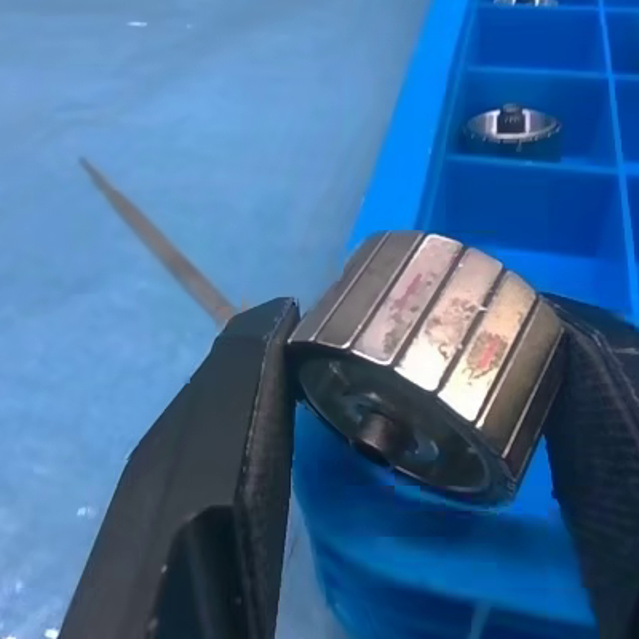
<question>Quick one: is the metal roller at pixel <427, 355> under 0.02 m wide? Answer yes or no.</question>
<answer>no</answer>
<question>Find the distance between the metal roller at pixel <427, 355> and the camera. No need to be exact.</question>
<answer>approx. 0.07 m</answer>
